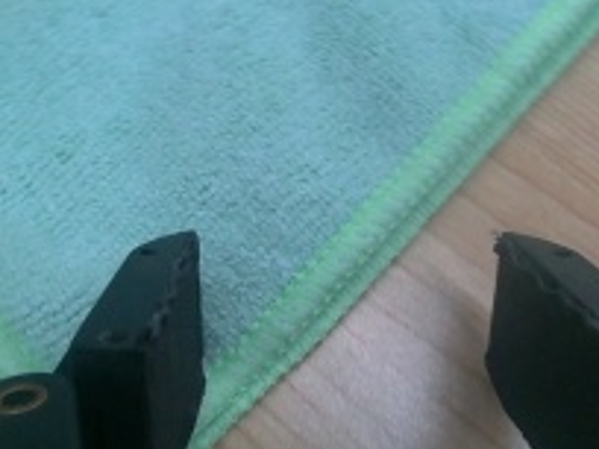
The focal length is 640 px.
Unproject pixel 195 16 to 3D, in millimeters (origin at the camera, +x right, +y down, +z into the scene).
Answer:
(-21, -42, 128)

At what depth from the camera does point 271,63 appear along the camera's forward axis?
0.12 meters

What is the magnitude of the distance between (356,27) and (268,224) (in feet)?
0.16

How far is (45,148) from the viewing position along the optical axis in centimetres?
11.1

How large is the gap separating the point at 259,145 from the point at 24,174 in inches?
1.58

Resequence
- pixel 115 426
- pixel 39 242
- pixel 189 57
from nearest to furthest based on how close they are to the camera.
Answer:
1. pixel 115 426
2. pixel 39 242
3. pixel 189 57

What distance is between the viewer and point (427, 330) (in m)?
0.11

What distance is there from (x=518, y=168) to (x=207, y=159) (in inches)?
2.44

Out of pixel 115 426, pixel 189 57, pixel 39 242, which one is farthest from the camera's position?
pixel 189 57

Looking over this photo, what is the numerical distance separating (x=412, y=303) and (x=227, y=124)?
4.6 cm

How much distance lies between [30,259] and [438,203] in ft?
0.23

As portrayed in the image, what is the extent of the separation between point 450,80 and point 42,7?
0.271 ft

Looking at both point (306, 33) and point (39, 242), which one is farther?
point (306, 33)

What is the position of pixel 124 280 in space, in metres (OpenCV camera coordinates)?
(-0.022, 0.007, 0.081)

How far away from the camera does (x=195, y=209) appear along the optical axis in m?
0.10

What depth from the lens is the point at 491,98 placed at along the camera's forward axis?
0.13 meters

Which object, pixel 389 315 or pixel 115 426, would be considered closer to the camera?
pixel 115 426

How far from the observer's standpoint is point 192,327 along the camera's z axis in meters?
0.09

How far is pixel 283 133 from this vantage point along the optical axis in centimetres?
11.4

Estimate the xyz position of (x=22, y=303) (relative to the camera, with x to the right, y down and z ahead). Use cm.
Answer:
(-4.3, 1.2, 9.7)

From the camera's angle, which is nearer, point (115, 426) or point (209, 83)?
point (115, 426)

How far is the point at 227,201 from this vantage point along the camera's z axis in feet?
0.35

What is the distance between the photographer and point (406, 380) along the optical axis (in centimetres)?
10.8
